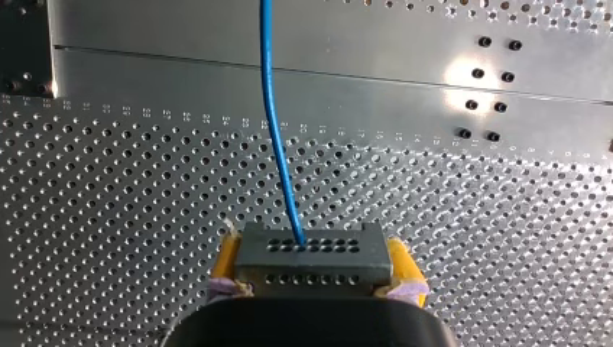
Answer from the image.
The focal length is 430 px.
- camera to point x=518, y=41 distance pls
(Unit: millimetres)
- ~422 millimetres
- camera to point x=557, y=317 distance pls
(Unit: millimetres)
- ~521 millimetres
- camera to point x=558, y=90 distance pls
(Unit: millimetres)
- ~438 millimetres
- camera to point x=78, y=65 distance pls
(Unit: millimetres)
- ~427 millimetres
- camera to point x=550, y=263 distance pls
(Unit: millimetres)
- ~499 millimetres
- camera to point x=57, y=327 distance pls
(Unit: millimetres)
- ~519 millimetres
